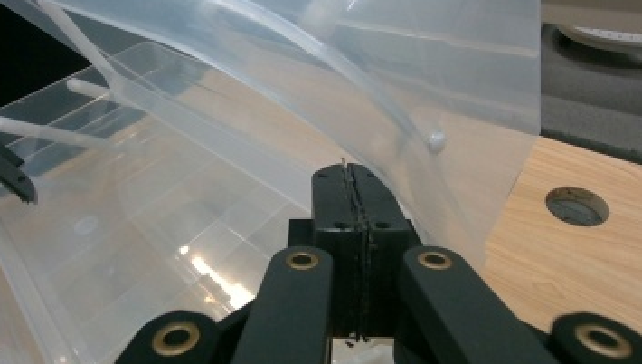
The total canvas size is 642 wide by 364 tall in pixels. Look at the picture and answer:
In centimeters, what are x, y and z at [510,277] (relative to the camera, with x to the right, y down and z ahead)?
(15.2, 7.6, 31.8)

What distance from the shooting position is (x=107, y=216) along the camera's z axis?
0.430m

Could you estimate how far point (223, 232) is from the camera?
1.276 ft

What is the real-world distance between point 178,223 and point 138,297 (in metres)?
0.085

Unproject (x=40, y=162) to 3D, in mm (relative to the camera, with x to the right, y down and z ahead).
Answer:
(-348, -25, 477)

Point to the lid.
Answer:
(292, 37)

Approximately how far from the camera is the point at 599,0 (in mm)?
1122

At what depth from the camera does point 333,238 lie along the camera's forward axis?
8.3 centimetres

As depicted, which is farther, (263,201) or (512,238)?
(263,201)

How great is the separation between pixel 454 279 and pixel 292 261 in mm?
29

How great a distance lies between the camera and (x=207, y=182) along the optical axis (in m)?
0.444

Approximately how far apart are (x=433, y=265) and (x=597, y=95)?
5.686 feet

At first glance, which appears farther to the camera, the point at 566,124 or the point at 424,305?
the point at 566,124

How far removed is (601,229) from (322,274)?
36.2 cm

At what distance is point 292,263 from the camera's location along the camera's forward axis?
73 mm

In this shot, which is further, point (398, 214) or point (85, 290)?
point (85, 290)

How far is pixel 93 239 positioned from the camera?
40.9 cm

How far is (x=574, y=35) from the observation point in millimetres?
1619
